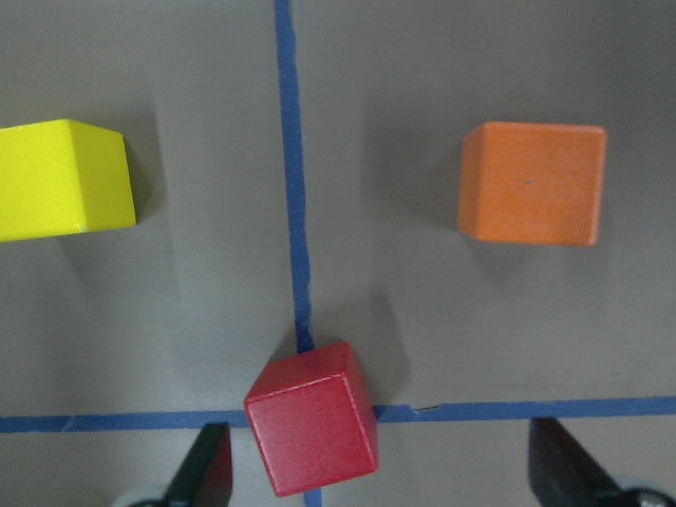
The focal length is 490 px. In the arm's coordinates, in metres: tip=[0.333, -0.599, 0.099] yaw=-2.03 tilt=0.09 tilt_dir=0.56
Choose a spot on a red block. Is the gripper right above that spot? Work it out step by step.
Red block: pixel (308, 409)
Spot straight below the gripper: (378, 353)
Offset right in the picture ~ -0.030 m
Offset up in the picture ~ -0.013 m
Picture right, in the arm's axes = (cos(yaw), sin(yaw)) = (cos(-2.03), sin(-2.03)) = (-0.443, -0.896)
Picture up, in the arm's axes = (-sin(yaw), cos(yaw)) = (0.896, -0.443)
Move = offset right * picture right + offset up * picture up = -0.030 * (-0.443, -0.896) + (-0.013) * (0.896, -0.443) = (0.002, 0.033) m
Goal = tip + move = (0.333, -0.599) + (0.002, 0.033) = (0.335, -0.566) m
Distance to move = sqrt(0.002**2 + 0.033**2) = 0.033 m
Lined up (within 0.02 m)? 0.033 >= 0.02, so no
